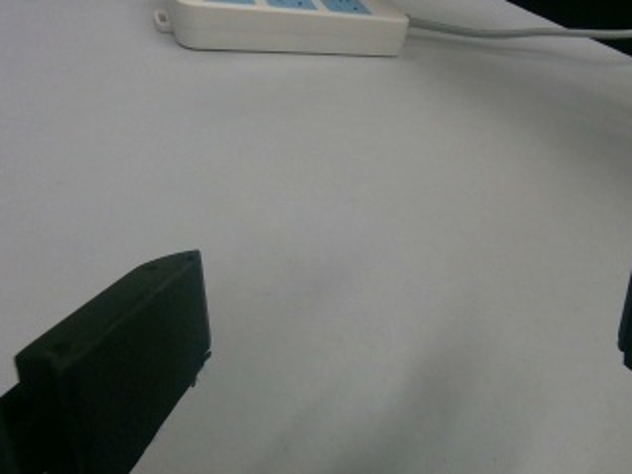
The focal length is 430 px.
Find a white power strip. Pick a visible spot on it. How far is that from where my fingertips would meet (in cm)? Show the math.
Where the fingertips would meet: at (409, 265), depth ≈ 11.4 cm
White power strip: at (322, 26), depth ≈ 29.4 cm
Ahead = object depth − fingertip depth = 29.4 − 11.4 = 18.0 cm
Right of the fingertips ≈ -4.4 cm
Down from the fingertips ≈ -15.3 cm
Distance = √(ahead² + right² + down²) = √(18.0² + (-4.4)² + (-15.3)²) = 24.0 cm
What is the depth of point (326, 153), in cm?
23.4
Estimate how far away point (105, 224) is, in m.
0.168
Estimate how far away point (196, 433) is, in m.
0.126
